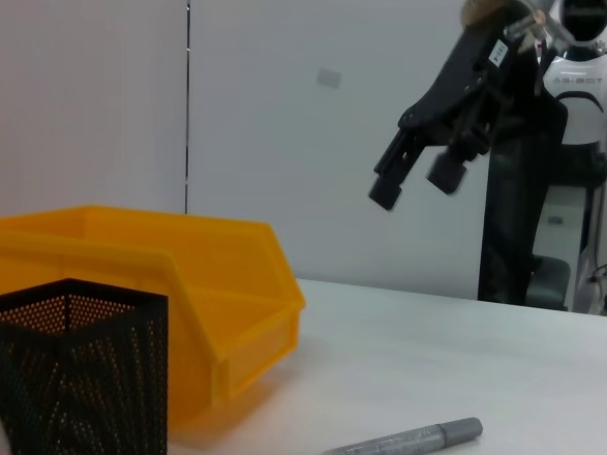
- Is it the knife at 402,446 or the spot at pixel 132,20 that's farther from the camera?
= spot at pixel 132,20
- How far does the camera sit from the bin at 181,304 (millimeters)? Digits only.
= 373
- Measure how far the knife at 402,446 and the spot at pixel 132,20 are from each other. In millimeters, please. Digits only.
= 570
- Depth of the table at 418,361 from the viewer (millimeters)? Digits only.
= 549
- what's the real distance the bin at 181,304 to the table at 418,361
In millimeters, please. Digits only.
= 255
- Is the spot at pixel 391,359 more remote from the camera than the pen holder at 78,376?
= yep
